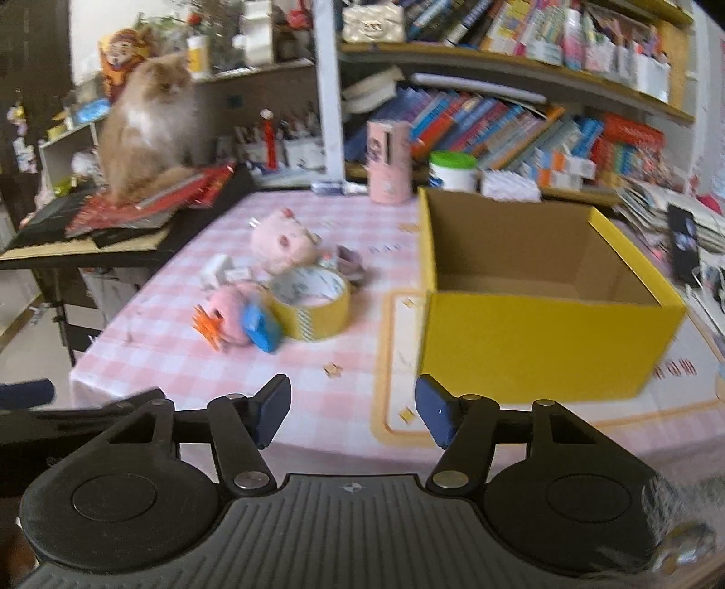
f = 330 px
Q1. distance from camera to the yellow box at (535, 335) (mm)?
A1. 215 millimeters

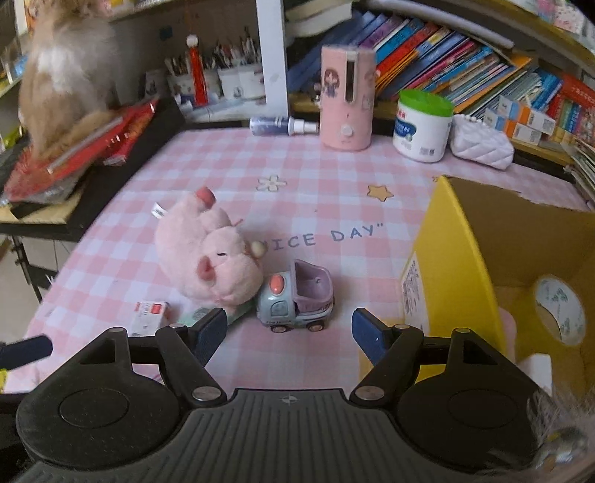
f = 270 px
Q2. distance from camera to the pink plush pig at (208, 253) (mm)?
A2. 183 millimeters

